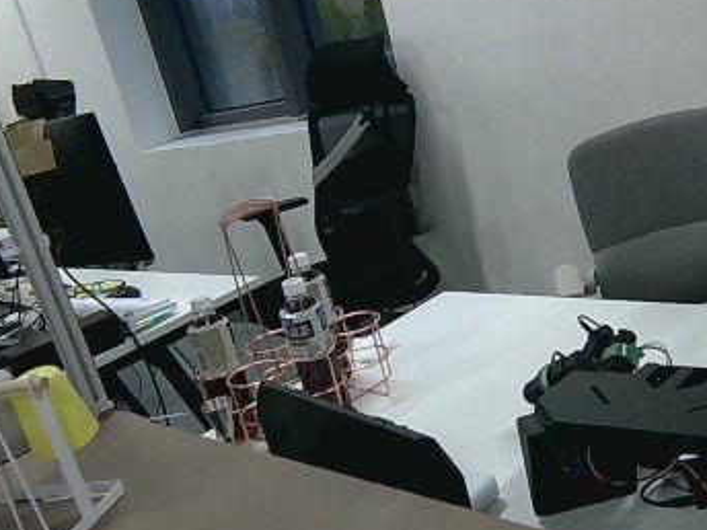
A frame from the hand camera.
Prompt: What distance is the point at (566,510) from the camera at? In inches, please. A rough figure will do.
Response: 38 in

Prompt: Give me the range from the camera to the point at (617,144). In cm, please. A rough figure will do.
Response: 209 cm

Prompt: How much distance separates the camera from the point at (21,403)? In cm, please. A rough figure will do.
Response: 102 cm

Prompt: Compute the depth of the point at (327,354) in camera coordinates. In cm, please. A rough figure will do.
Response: 132 cm

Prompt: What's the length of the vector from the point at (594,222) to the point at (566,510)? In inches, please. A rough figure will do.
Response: 49 in

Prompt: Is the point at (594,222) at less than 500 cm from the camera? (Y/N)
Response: Y

